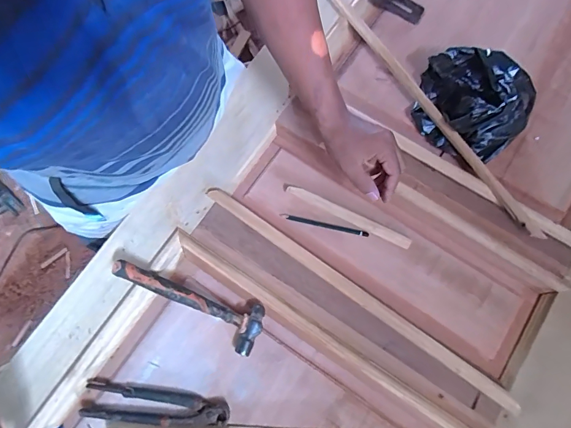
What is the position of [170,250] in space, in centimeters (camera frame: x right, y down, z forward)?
(-18.8, 6.1, 59.6)

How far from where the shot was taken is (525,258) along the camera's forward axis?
62.7cm

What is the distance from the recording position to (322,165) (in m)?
0.693

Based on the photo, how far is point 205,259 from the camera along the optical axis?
60.8cm

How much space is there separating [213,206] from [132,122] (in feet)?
0.966

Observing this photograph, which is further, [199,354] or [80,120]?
[199,354]

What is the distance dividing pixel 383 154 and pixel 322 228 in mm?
174

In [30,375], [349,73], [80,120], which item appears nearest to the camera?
[80,120]

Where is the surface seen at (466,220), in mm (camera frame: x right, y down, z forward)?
(313, 14, 669)

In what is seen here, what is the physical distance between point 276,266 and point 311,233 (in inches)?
3.40

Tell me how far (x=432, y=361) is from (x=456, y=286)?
129mm

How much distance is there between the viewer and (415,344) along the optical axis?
0.585 metres

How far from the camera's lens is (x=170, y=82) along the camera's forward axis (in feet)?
1.201

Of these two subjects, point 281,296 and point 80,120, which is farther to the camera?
point 281,296

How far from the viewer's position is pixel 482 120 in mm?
629

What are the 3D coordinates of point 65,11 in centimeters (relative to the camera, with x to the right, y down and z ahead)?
(-13.7, -12.4, 23.2)

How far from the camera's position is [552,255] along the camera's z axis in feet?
2.126

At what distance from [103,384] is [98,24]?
52.6 cm

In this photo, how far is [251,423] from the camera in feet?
1.773

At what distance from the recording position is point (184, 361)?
57.7cm

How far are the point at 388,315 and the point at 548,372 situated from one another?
0.256 m

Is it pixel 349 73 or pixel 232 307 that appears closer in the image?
pixel 232 307

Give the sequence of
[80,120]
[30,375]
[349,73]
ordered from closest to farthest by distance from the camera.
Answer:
1. [80,120]
2. [30,375]
3. [349,73]
